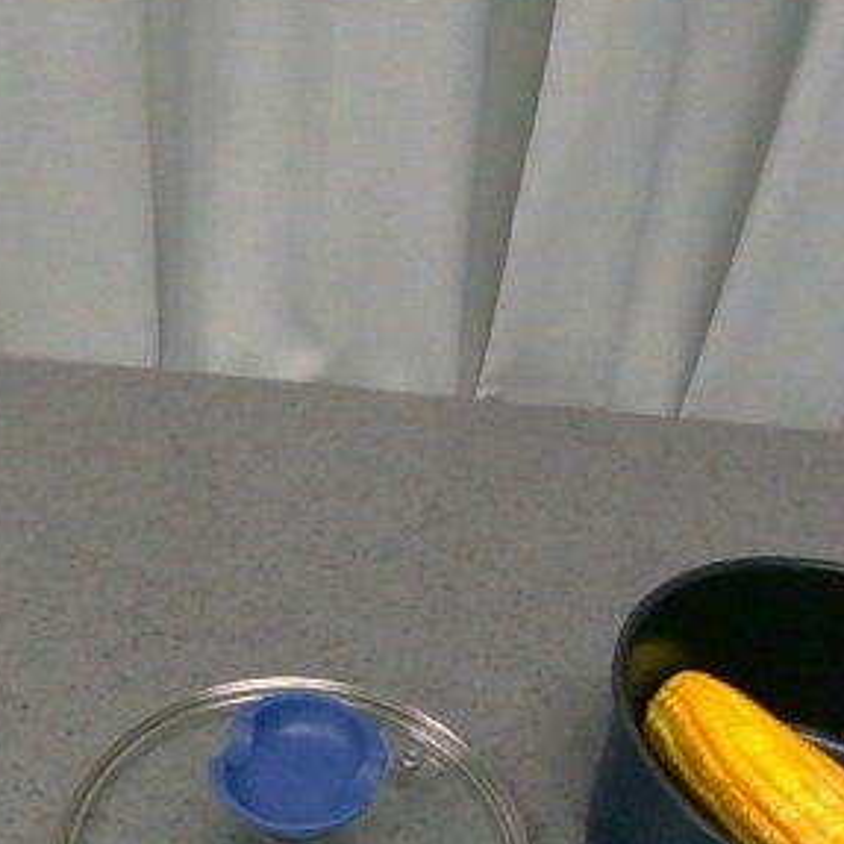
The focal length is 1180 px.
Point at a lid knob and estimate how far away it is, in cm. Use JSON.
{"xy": [301, 766], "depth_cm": 40.6}
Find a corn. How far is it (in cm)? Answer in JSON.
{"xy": [777, 795], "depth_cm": 38.1}
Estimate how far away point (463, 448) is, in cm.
67.7
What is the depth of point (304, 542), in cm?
59.0
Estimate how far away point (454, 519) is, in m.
0.62
